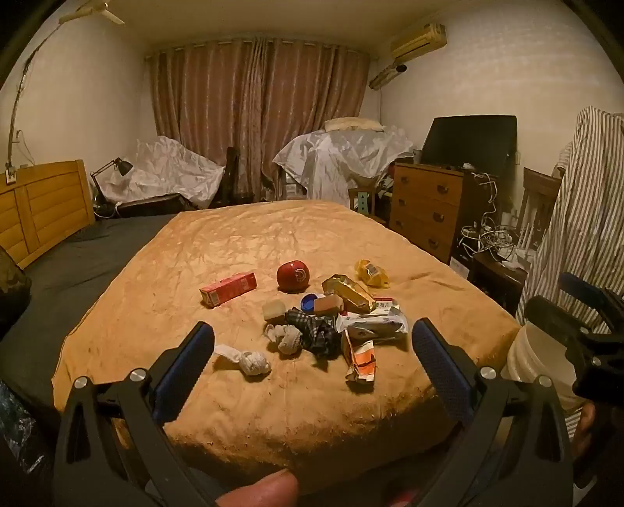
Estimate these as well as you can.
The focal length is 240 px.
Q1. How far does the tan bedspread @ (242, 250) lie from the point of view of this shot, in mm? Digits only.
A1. 801

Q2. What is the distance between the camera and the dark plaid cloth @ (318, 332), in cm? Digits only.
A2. 37.9

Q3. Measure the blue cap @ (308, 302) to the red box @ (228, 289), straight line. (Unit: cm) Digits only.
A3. 18.3

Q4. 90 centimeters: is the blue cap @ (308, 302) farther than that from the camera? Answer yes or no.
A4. no

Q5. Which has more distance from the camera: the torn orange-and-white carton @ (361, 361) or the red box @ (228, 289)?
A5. red box

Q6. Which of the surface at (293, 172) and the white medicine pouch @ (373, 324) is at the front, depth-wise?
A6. white medicine pouch @ (373, 324)

